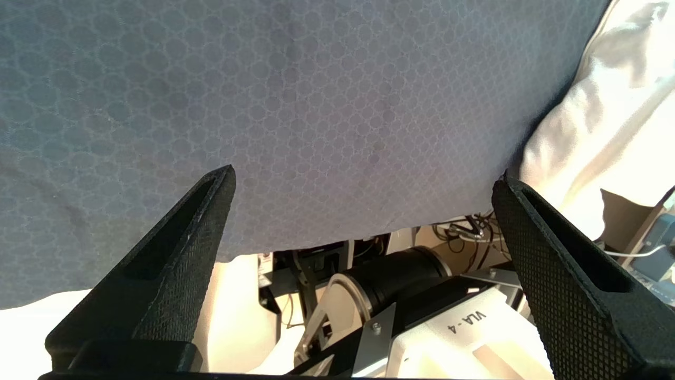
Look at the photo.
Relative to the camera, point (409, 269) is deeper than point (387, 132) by 32.4 cm.
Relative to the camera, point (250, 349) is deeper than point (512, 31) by 50.4 cm.
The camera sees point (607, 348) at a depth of 6.6 cm.
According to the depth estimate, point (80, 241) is 14.9 cm from the camera.
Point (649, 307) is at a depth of 7.0 cm.
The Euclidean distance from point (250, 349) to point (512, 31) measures 71.5 cm.
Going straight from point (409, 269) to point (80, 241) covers 44.7 cm.
